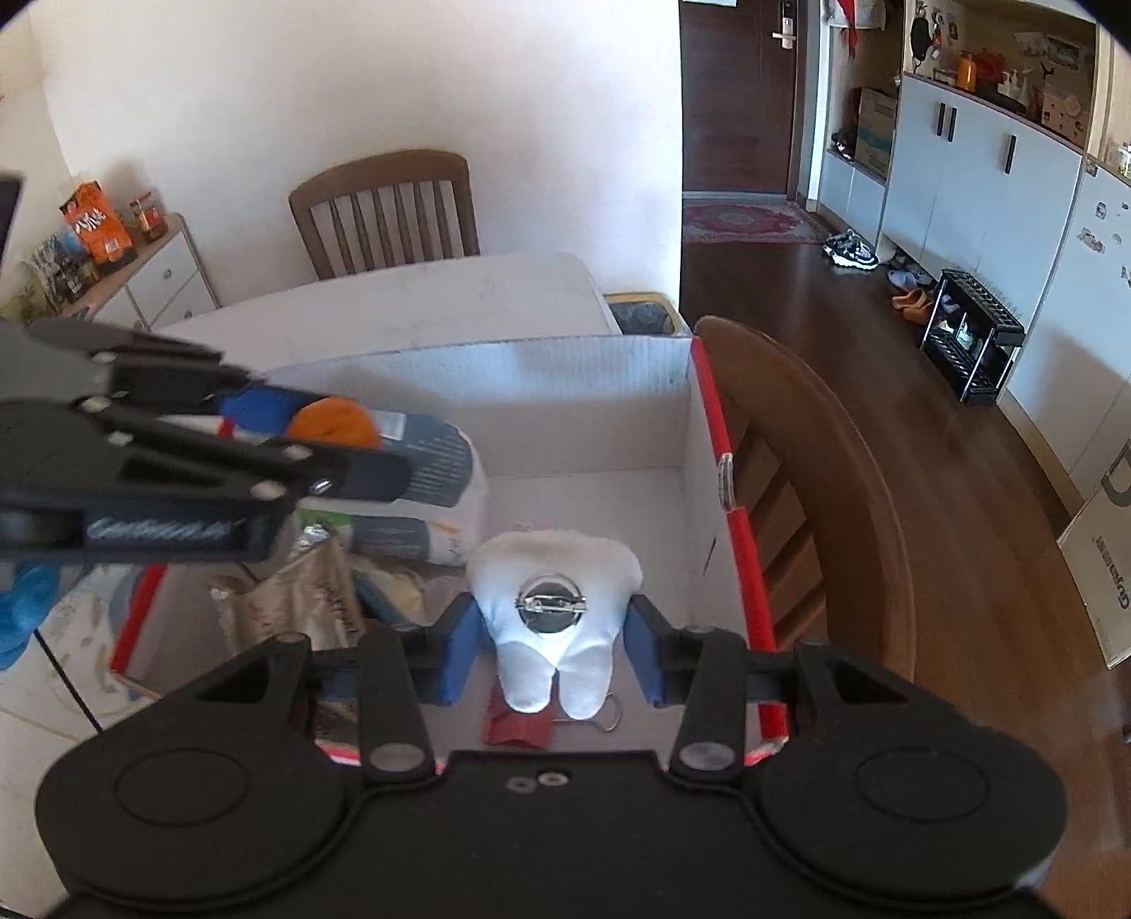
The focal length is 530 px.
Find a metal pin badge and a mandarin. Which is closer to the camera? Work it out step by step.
Metal pin badge: at (555, 604), depth ≈ 12.0 cm
Mandarin: at (331, 422), depth ≈ 15.9 cm
Compare the depths: 12.0 < 15.9
Answer: metal pin badge
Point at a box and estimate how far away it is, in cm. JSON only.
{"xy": [586, 410], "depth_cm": 29.3}
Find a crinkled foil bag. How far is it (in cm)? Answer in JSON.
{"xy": [310, 587], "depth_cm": 20.1}
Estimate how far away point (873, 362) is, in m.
1.532
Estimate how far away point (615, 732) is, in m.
0.231
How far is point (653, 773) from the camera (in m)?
0.056
